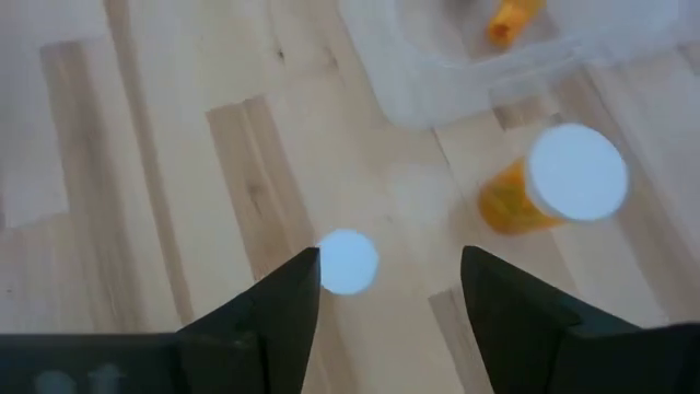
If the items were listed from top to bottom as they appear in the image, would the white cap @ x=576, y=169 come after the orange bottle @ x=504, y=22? yes
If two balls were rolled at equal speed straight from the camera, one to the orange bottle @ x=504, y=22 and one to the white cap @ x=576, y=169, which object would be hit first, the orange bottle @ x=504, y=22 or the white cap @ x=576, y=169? the white cap
